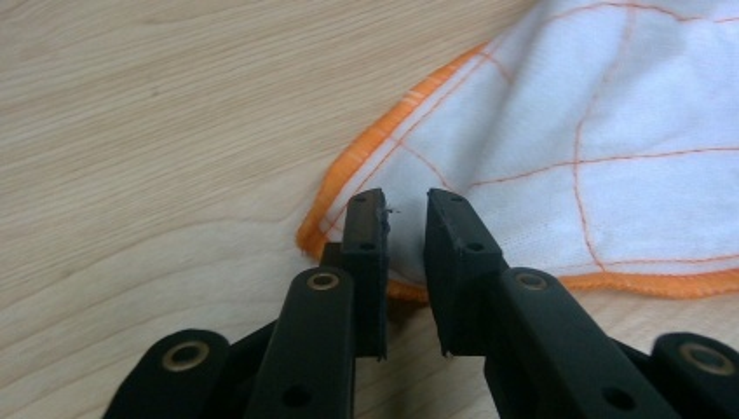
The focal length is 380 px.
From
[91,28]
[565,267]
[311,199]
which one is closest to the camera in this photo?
[565,267]

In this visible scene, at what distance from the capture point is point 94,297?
11.1cm

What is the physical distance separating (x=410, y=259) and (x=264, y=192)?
5.4 centimetres

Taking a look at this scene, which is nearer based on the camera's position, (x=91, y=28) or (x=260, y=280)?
(x=260, y=280)

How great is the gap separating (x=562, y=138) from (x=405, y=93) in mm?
55

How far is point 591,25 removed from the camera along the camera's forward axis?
139mm

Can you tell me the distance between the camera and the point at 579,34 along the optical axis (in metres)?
0.137

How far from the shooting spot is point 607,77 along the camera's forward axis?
12.9 cm

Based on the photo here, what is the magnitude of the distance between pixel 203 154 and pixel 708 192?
16.2 cm

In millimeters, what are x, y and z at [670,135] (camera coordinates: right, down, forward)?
(99, -24, 123)

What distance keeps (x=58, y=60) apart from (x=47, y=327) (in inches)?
4.25

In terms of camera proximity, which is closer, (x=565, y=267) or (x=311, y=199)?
(x=565, y=267)

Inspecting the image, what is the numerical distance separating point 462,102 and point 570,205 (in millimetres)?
47

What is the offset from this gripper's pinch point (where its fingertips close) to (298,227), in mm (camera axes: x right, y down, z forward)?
(-32, -1, 3)

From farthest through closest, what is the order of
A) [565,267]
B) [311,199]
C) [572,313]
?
[311,199] > [565,267] > [572,313]

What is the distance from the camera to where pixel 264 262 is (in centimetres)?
11.3

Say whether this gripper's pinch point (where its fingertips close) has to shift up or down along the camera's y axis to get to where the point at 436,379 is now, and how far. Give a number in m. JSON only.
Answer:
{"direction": "down", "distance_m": 0.038}

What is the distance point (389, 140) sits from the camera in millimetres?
118

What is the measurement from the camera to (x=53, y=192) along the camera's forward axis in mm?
126

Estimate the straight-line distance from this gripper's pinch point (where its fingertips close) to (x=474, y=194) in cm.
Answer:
2.3

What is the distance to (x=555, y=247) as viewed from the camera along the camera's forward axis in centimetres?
9.5

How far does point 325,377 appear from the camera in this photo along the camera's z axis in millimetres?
50

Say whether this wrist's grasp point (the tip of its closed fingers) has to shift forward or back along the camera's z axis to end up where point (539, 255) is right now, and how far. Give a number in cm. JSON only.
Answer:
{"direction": "back", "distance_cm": 1.8}

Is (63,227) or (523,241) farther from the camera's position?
(63,227)

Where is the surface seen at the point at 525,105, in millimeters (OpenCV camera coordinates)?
(48, -31, 114)

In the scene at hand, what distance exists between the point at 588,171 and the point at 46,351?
0.520 feet

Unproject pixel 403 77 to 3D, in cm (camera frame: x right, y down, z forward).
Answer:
(1.3, -4.8, 13.9)
